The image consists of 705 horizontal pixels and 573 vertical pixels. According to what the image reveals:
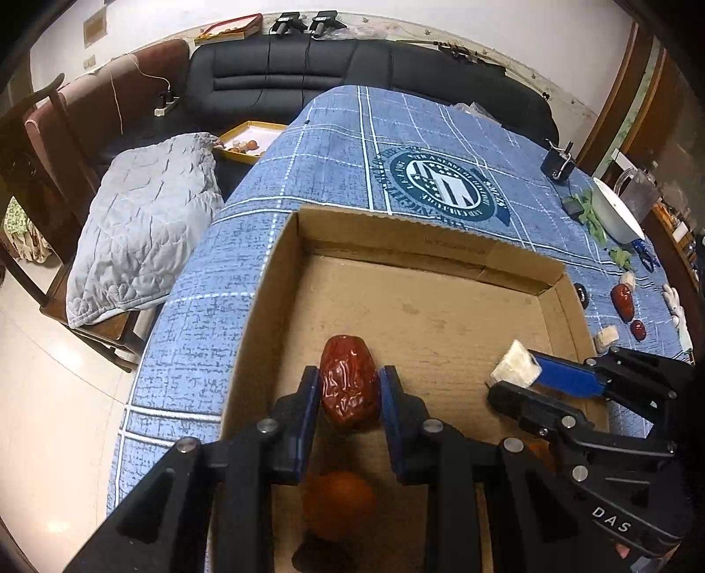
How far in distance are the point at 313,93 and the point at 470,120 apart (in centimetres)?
77.0

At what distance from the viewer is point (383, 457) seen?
11.1cm

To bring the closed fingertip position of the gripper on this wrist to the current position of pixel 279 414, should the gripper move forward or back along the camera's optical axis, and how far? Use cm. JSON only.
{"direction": "back", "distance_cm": 4.5}

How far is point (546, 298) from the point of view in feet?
0.568

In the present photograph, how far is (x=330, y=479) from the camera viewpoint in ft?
0.287

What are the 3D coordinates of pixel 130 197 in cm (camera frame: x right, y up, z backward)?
(-47.4, 23.2, -41.4)

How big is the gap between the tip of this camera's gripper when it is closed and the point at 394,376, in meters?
0.030

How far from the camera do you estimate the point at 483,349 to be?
0.149 meters

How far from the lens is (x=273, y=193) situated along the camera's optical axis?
0.187 m

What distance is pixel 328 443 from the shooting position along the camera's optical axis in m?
0.112

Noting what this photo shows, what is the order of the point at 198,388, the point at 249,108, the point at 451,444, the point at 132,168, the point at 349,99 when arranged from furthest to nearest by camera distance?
the point at 249,108
the point at 132,168
the point at 349,99
the point at 198,388
the point at 451,444

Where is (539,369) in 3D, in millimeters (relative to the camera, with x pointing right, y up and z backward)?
(100, -34, -113)

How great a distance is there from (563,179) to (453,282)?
1.286ft

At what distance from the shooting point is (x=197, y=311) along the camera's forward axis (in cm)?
13.3

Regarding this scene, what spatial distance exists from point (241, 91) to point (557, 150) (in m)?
1.173

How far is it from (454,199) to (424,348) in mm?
162

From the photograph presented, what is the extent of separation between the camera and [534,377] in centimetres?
11.3

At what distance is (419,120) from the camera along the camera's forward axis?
13.32 inches

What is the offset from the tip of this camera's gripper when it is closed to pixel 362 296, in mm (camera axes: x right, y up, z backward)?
(8, 39, -26)

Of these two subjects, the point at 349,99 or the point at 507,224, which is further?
the point at 349,99

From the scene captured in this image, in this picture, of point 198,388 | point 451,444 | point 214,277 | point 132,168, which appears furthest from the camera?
point 132,168

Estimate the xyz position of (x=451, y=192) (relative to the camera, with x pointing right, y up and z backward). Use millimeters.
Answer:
(102, 110, -238)

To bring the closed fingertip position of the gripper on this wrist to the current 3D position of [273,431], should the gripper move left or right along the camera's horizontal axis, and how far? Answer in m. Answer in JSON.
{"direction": "left", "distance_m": 0.023}

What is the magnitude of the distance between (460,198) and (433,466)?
0.798 ft

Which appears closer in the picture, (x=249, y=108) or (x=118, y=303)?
(x=118, y=303)

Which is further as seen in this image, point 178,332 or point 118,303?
point 118,303

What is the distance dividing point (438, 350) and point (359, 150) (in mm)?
217
